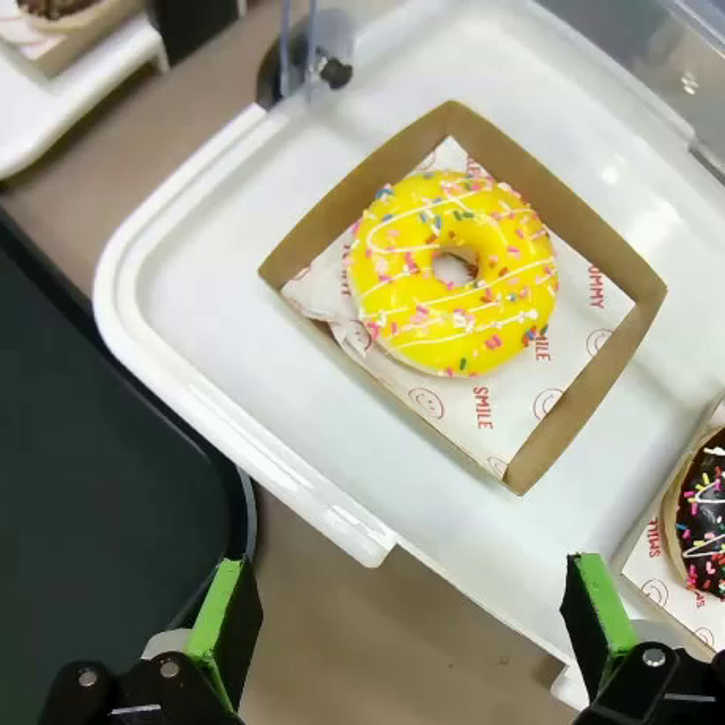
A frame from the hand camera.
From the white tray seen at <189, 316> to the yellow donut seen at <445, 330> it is 113 millimetres.
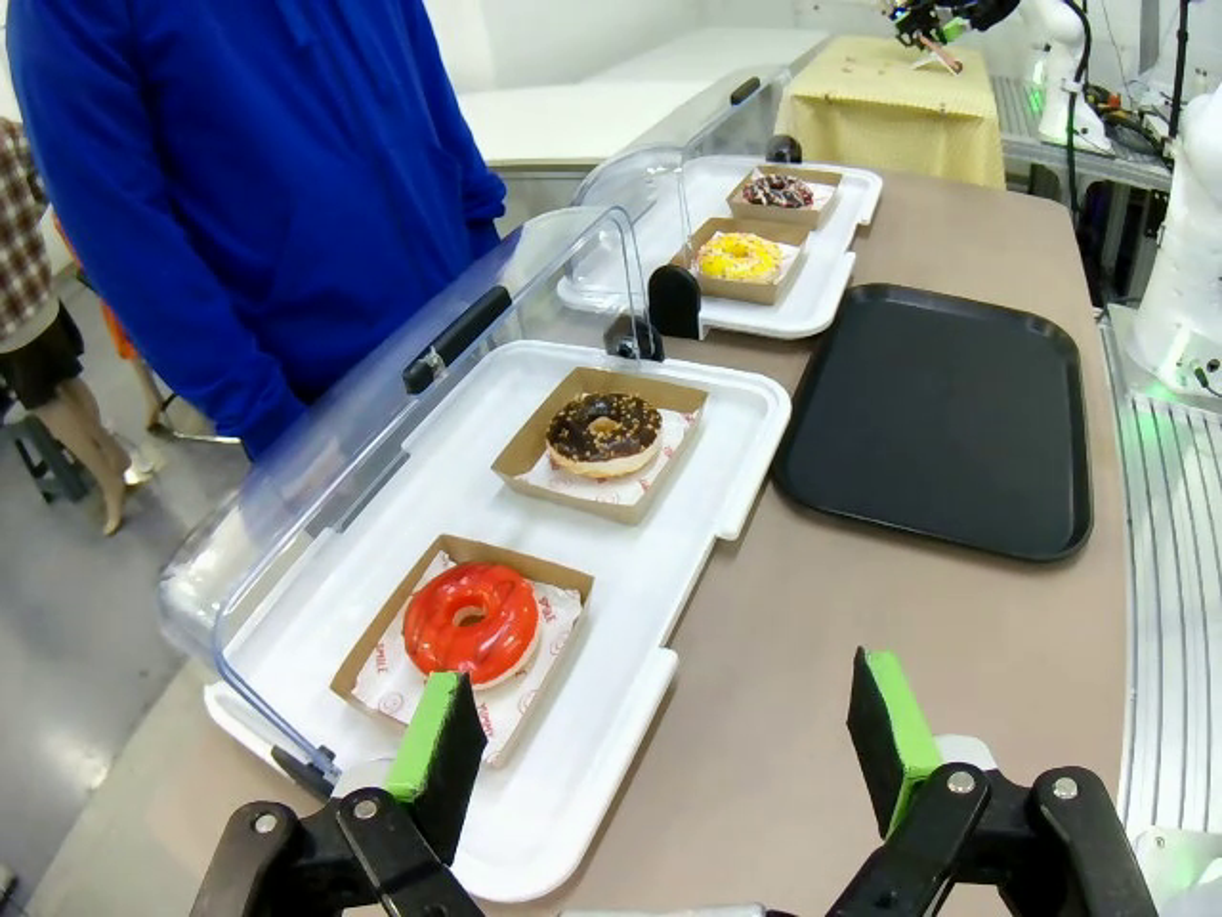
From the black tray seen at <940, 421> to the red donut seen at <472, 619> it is 420 millimetres.
